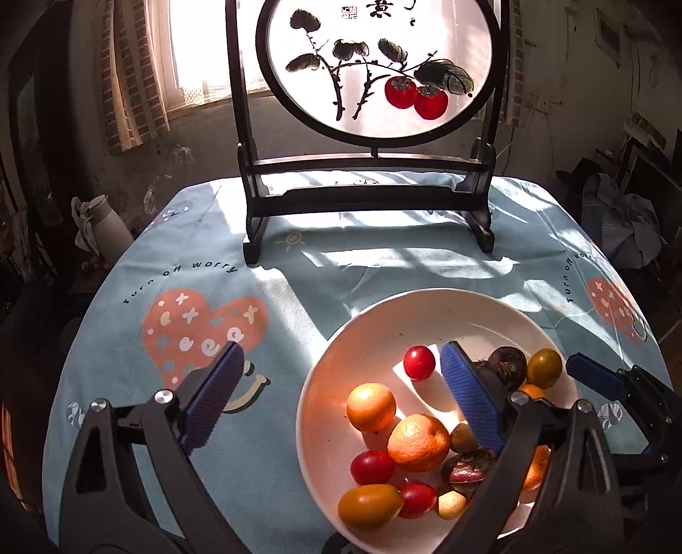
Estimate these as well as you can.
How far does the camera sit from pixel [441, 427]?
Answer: Approximately 15.2 cm.
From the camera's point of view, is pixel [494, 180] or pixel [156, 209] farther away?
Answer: Pixel [156, 209] lies farther out.
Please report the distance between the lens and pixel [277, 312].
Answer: Around 27.5 cm.
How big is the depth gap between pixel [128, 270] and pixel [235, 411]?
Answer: Approximately 11.4 cm.
